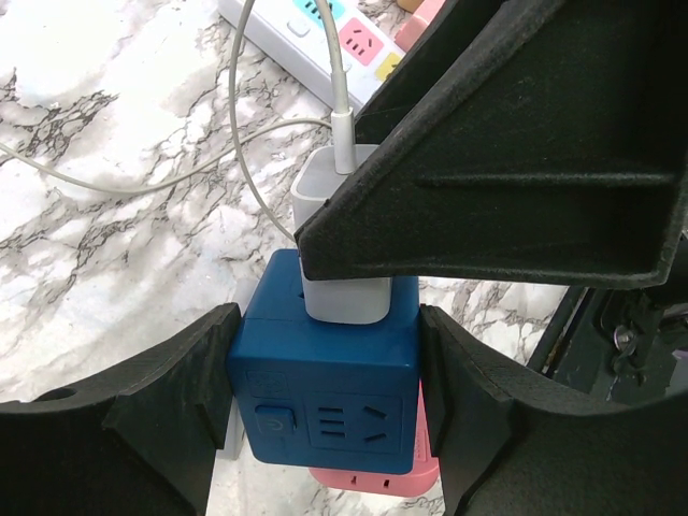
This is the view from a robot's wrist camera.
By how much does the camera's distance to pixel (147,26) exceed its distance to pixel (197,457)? approx. 203 mm
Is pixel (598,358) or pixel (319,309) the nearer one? pixel (319,309)
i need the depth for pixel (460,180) approx. 91 mm
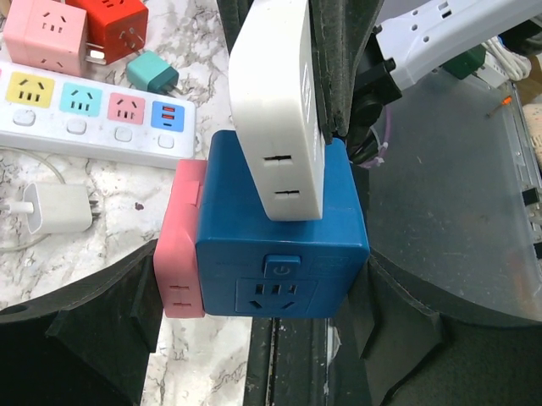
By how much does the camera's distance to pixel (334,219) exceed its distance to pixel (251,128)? approx. 37 mm
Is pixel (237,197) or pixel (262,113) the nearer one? pixel (262,113)
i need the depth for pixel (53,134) approx. 306 mm
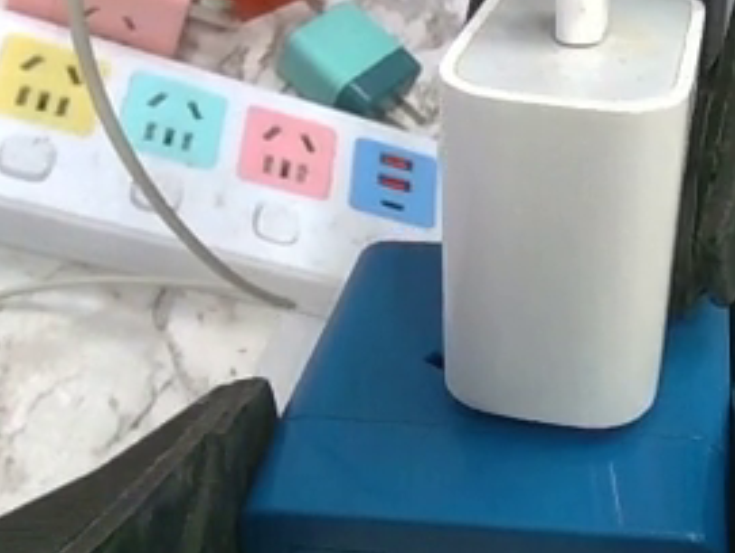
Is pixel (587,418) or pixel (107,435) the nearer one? pixel (587,418)
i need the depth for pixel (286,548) approx. 129 mm
